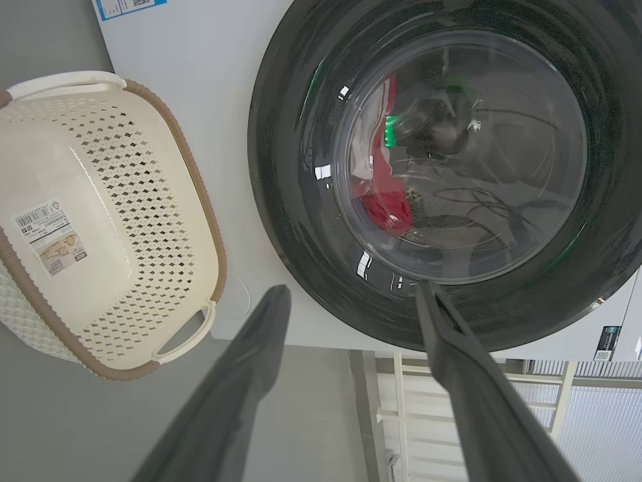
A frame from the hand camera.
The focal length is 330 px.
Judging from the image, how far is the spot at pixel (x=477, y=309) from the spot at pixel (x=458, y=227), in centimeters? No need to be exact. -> roughly 12 centimeters
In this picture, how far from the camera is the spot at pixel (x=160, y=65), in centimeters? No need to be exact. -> Roughly 42 centimeters.
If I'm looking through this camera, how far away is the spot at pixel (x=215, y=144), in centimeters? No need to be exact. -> That's 44 centimeters.
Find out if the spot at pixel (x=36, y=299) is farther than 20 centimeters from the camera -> yes
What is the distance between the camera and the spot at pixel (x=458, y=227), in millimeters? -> The spot at pixel (x=458, y=227) sits about 441 millimeters away.
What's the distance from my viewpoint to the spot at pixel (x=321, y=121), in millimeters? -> The depth is 364 millimeters.
